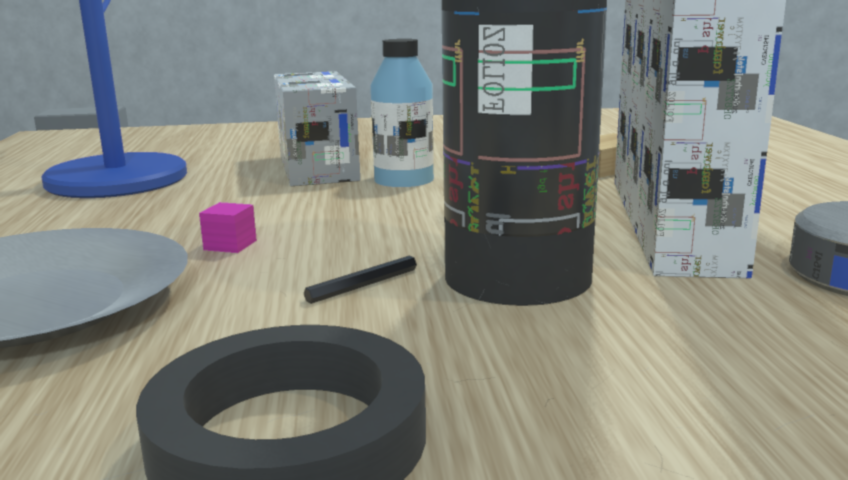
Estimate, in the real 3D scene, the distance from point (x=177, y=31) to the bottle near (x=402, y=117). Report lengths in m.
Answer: 2.576 metres
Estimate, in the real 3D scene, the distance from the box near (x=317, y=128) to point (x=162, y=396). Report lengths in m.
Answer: 0.406 metres
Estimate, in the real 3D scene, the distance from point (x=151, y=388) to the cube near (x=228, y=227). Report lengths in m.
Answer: 0.225 metres
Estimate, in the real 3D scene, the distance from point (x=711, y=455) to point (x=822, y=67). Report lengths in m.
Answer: 2.813 metres
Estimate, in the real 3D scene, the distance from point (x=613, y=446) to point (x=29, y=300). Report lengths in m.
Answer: 0.329 metres
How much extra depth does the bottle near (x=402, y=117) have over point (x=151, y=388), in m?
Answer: 0.352 metres
